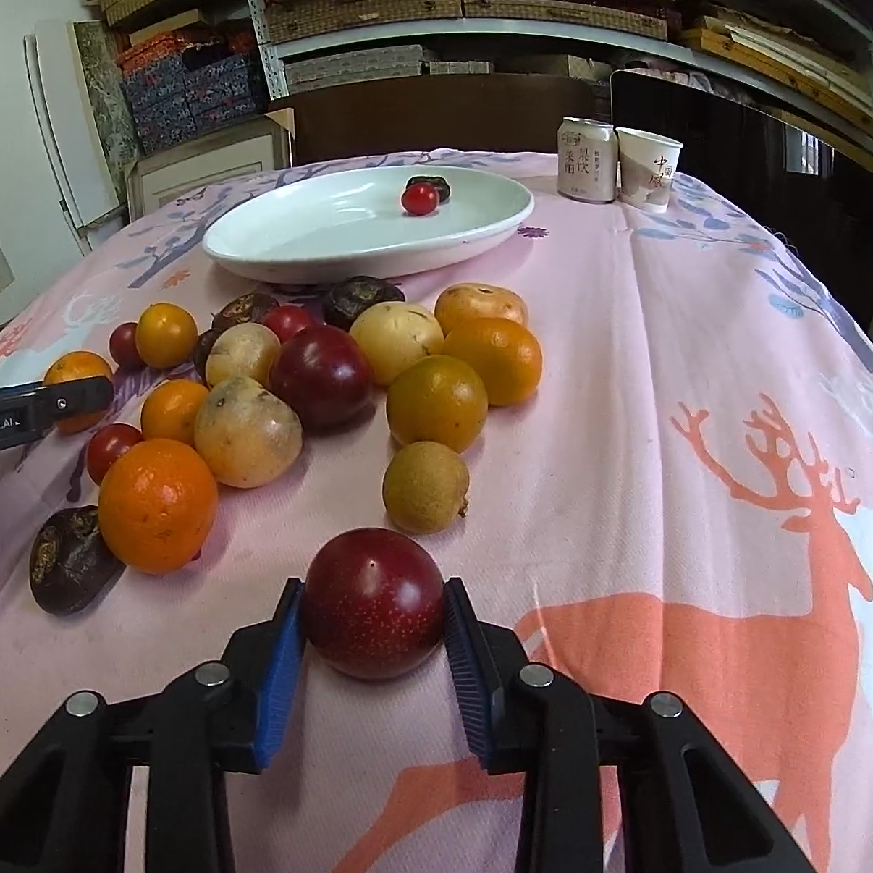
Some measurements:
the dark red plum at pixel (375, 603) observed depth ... 9.9 centimetres.
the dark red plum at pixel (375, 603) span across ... 3.5 centimetres.
